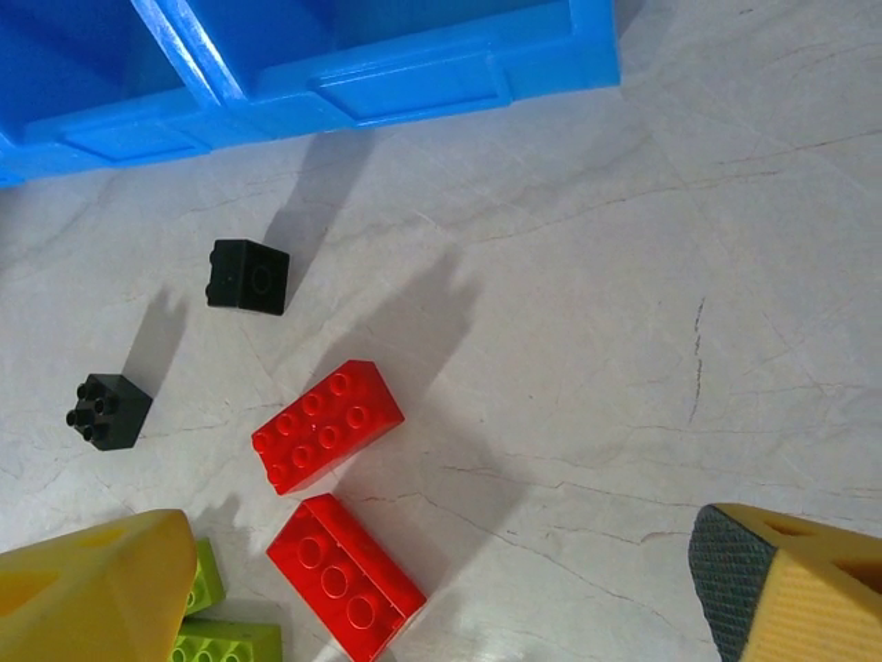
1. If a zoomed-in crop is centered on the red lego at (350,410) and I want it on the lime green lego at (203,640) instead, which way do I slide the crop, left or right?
left
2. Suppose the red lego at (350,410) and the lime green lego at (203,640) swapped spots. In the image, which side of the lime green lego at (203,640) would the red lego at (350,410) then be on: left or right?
left
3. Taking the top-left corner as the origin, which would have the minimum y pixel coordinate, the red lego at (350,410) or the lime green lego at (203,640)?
the red lego
